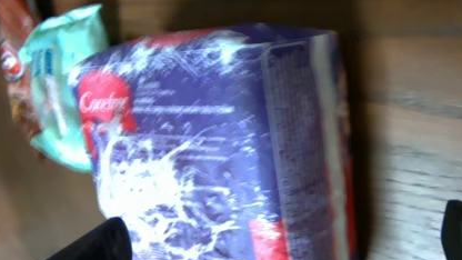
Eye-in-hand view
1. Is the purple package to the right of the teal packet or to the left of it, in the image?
right
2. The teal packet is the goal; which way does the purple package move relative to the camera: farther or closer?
farther
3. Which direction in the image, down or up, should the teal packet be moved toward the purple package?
down
